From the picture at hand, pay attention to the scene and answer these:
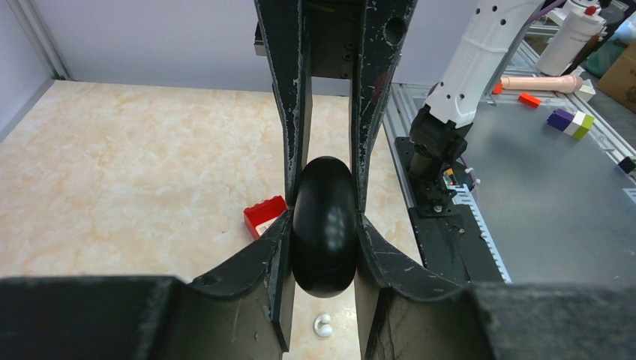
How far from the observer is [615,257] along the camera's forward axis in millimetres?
538

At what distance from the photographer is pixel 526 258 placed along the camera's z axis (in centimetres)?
51.9

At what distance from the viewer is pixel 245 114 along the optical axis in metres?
0.686

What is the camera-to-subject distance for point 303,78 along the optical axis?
0.427 ft

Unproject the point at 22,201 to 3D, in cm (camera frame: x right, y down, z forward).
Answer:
(-45.9, 3.3, 48.9)

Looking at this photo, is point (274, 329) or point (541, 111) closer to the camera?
point (274, 329)

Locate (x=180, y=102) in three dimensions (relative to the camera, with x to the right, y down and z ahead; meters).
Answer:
(-0.304, -0.165, 0.687)

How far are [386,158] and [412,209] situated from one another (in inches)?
5.07

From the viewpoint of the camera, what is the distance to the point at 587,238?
558 millimetres

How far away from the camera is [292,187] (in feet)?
0.459

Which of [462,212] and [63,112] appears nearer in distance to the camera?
[462,212]

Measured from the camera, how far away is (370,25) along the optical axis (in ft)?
0.387

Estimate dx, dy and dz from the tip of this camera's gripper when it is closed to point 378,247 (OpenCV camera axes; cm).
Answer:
(1.7, 0.2, -4.8)

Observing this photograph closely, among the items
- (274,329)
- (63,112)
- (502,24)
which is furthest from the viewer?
(63,112)

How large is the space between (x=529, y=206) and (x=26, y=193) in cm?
84.8

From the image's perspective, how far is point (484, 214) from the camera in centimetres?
57.1

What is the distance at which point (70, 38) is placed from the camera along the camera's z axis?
2.260 ft

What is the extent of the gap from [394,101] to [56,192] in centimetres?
68.4

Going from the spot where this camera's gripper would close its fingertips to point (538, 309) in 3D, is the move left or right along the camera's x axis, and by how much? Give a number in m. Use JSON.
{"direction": "right", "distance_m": 0.021}

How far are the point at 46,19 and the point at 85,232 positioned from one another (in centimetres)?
50.1

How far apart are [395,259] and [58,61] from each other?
917mm

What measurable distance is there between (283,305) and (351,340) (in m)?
0.358

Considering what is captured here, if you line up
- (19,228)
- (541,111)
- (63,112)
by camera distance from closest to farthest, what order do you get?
(19,228) < (63,112) < (541,111)

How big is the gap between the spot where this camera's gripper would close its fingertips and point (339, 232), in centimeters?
3.8

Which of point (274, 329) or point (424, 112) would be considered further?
point (424, 112)

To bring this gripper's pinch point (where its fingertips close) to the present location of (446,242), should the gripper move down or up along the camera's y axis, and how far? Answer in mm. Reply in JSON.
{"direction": "down", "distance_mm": 82}

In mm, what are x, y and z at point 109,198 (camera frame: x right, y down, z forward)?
(-339, 29, 510)
